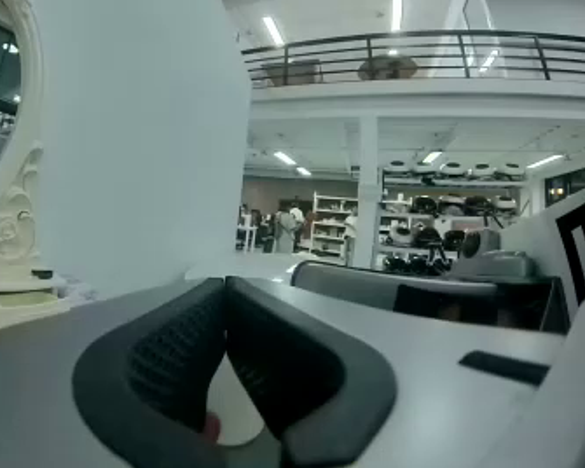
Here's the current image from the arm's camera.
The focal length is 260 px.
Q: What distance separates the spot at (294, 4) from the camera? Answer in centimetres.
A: 387.6 centimetres
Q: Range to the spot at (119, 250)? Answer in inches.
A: 34.0 inches
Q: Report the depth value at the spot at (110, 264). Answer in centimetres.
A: 83.4 centimetres
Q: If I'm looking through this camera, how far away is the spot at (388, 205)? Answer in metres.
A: 3.549 metres
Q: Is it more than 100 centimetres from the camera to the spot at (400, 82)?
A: Yes
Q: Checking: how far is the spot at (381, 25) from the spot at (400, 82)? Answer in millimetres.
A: 2439 millimetres
